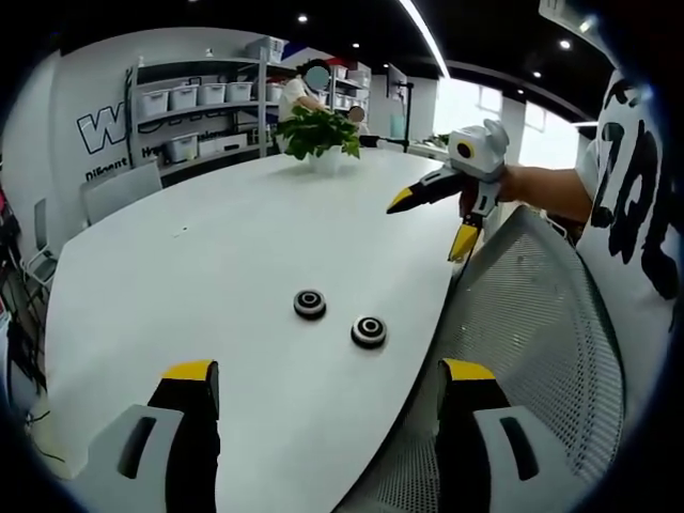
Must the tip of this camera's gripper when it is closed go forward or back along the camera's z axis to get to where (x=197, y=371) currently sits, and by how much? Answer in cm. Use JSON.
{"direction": "back", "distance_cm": 3.1}

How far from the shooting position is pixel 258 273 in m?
0.367

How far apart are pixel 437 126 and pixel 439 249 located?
17.399ft

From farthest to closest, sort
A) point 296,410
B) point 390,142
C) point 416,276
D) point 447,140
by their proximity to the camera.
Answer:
point 447,140 → point 390,142 → point 416,276 → point 296,410

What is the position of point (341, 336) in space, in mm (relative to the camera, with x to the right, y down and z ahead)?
(5, 96, 276)

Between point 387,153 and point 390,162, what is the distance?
1.435 feet

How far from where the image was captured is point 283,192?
0.702 meters

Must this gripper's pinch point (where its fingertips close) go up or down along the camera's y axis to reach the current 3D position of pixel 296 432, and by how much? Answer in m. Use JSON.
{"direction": "down", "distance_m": 0.110}

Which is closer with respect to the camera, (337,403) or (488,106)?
(337,403)

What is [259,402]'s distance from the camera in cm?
19.4

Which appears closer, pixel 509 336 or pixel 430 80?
pixel 509 336

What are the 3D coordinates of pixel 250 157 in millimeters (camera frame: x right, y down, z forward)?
(-1150, -1357, 2617)

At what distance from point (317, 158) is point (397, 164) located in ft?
1.937

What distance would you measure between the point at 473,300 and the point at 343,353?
8.67 inches

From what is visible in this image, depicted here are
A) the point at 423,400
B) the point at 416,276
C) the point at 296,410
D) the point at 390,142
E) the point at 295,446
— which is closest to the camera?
the point at 295,446

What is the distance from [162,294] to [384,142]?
2.136 meters

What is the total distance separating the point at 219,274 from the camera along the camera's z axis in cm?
35.8

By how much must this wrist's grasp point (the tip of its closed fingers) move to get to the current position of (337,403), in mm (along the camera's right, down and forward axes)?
(-4, 91, 87)

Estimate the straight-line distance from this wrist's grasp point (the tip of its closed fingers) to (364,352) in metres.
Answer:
0.154

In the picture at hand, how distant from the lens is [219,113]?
2.114 meters

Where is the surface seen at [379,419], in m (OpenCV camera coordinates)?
(0.043, 0.163, 0.188)

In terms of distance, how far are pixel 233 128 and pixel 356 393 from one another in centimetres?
315.8

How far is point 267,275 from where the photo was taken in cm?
36.5

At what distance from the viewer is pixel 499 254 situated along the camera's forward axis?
0.973 feet

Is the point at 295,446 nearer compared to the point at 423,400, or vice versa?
the point at 295,446

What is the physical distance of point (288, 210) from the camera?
0.589 meters

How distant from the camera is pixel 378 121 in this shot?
4.531 m
